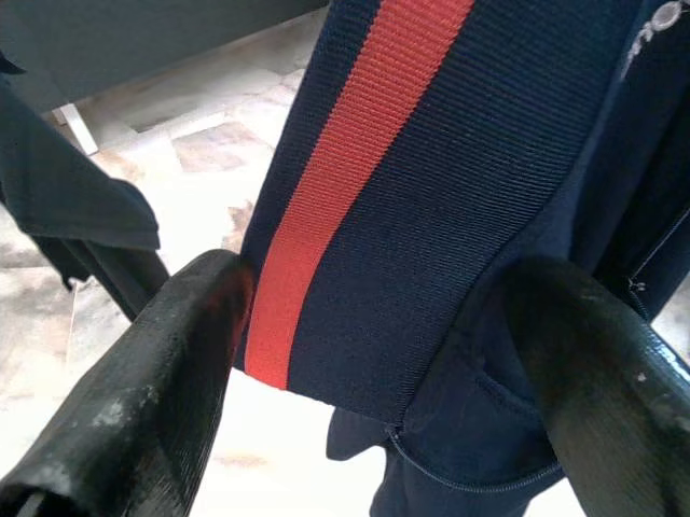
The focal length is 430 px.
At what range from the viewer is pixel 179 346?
62 mm

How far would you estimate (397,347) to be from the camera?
4.10 inches

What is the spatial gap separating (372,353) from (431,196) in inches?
1.71

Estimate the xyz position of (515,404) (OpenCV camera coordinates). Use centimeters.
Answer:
(4.4, 3.7, 11.0)

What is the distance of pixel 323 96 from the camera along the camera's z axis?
74 millimetres

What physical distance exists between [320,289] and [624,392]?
6.0 cm

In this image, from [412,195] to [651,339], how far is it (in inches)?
1.80

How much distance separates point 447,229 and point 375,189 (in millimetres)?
17

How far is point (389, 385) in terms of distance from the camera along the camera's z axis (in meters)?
0.110

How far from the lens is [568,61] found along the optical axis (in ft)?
0.228

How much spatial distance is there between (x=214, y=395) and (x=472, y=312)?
0.191 ft

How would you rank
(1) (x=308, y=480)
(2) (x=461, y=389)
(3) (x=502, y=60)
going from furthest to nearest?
(1) (x=308, y=480), (2) (x=461, y=389), (3) (x=502, y=60)

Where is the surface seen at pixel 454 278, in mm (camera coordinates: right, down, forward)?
(23, 4, 93)

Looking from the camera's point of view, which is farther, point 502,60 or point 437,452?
point 437,452

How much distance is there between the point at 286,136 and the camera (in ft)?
0.262

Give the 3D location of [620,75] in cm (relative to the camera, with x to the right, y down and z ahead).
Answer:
(5.0, -3.4, 7.7)

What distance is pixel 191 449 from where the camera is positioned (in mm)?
65

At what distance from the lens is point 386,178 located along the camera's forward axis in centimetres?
8.1

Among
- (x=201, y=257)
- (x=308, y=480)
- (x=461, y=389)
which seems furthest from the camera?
(x=308, y=480)

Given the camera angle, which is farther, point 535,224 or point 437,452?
point 437,452

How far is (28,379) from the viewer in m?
0.845

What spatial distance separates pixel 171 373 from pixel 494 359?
0.075 metres
